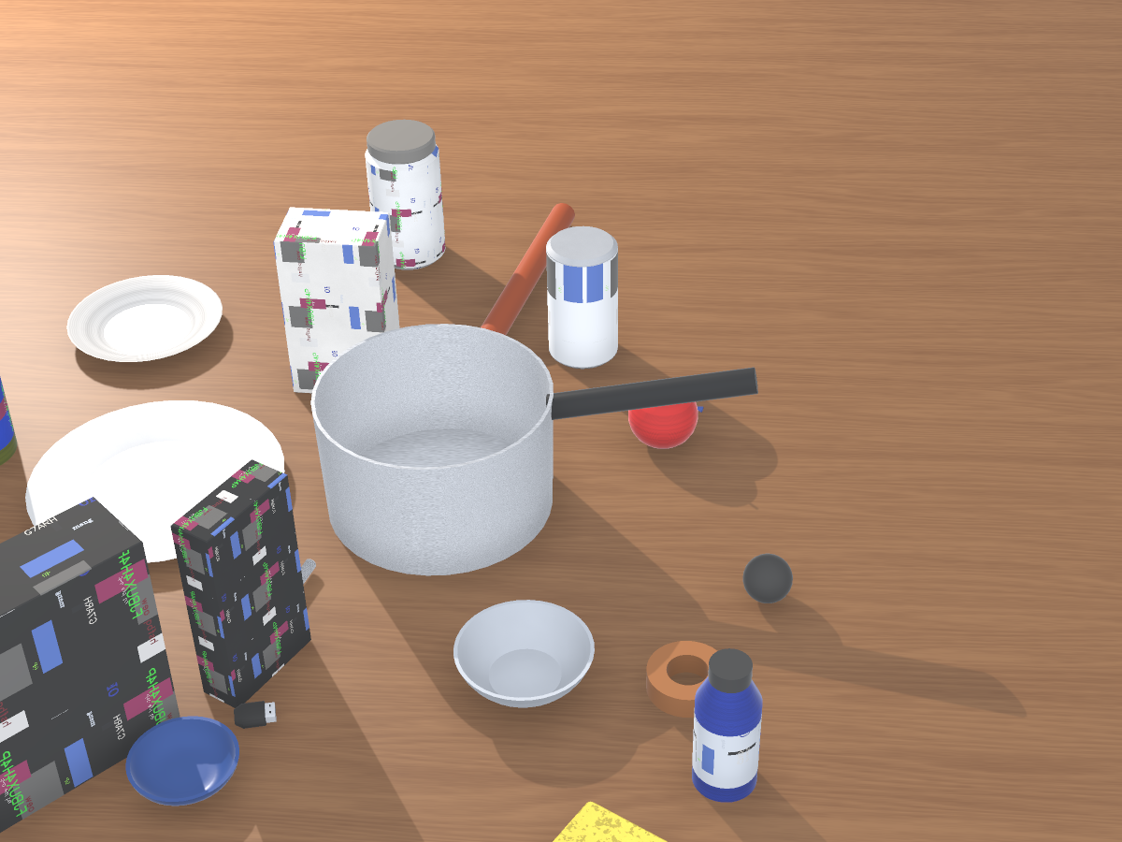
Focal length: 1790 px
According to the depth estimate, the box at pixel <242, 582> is 1.3 m from the camera.
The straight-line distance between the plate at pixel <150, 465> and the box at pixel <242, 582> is 0.3 m.
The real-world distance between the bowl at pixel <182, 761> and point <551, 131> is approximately 1.0 m.
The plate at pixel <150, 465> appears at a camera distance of 1.6 m.
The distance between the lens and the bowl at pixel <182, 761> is 1.3 m.
